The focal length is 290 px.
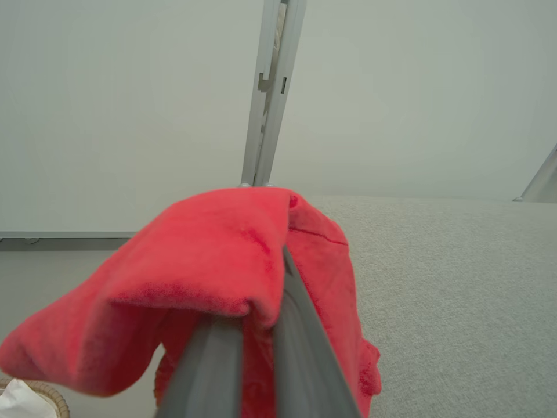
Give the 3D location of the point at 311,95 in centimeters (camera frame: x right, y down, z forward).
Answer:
(7.6, -26.6, 67.8)

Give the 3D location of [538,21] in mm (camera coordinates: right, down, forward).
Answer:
(636, -460, 722)

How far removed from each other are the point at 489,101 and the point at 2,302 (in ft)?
4.297

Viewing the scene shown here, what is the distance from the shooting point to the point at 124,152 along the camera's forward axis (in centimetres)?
61.6

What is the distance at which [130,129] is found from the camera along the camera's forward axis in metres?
0.593

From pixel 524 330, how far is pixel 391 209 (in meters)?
0.235

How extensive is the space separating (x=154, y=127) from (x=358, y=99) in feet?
1.597

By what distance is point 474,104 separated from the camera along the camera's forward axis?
811 mm

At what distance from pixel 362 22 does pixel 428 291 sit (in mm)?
567

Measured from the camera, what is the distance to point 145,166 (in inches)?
25.50

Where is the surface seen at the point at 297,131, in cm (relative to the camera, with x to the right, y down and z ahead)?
(4.8, -19.2, 71.8)

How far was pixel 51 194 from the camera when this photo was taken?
614 mm

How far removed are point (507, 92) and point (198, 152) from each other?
84.5 cm

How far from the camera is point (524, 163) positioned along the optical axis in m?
0.990

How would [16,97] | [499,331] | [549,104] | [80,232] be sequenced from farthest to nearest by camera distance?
[549,104], [80,232], [16,97], [499,331]

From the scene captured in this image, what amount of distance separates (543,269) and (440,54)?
1.770ft

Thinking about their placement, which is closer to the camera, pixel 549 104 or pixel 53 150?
pixel 53 150

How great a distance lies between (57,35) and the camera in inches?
18.46

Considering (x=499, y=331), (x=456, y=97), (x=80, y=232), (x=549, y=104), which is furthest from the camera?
(x=549, y=104)

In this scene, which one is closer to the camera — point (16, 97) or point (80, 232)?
point (16, 97)

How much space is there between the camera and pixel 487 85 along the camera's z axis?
788mm

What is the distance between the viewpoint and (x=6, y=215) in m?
0.605

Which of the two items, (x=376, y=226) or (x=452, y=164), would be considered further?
(x=452, y=164)
